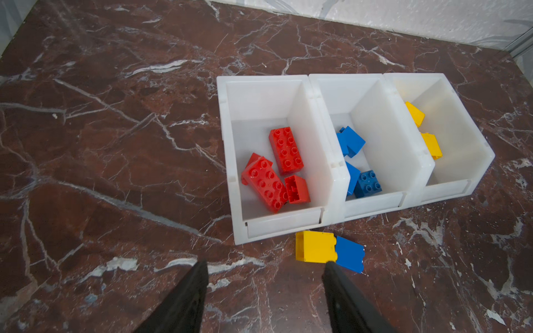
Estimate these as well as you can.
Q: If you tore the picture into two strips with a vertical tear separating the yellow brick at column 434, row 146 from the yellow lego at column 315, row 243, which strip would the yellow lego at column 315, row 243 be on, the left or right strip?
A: Left.
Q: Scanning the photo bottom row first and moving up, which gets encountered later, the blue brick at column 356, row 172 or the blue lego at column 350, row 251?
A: The blue brick.
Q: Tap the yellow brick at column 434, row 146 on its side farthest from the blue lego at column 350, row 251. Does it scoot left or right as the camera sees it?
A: Left.
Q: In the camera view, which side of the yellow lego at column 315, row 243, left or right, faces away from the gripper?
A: Right.
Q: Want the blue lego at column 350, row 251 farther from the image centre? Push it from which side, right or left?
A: Left.
